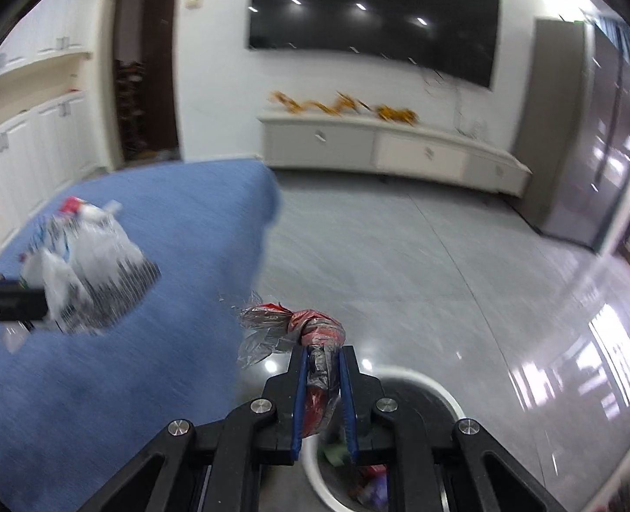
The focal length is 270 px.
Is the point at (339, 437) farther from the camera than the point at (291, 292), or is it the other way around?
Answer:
The point at (291, 292).
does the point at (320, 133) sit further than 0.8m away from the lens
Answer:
Yes.
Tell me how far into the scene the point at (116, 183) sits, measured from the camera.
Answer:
0.416m.
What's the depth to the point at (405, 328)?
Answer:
0.758m.
